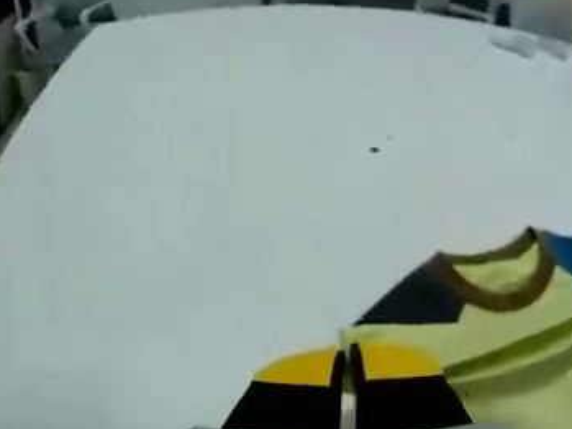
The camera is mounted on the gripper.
Comparing the white table at pixel (220, 171) and the garment at pixel (492, 274), the smaller distance from the camera belongs to the garment.
For the surface at (259, 195) versus the surface at (463, 48), closer to the camera is the surface at (259, 195).
The estimated depth of the surface at (561, 31) from the camera is 94 cm.
The depth at the surface at (459, 424) is 6 cm.
The Euclidean distance from the surface at (259, 195) to the garment at pixel (492, 274) measures 22 cm.
Relative to the camera, the surface at (525, 90) sits at a depth of 53 cm.
